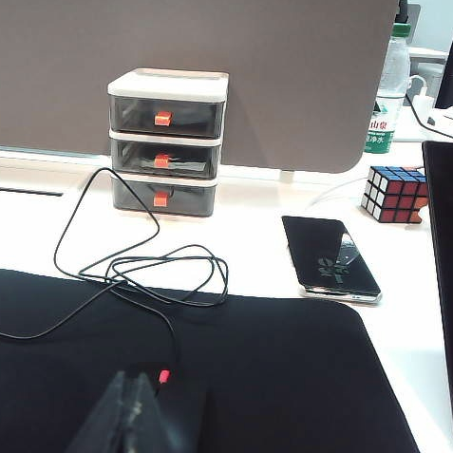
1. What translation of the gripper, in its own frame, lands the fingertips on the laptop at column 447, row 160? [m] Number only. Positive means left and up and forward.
(-0.197, -0.040, 0.225)
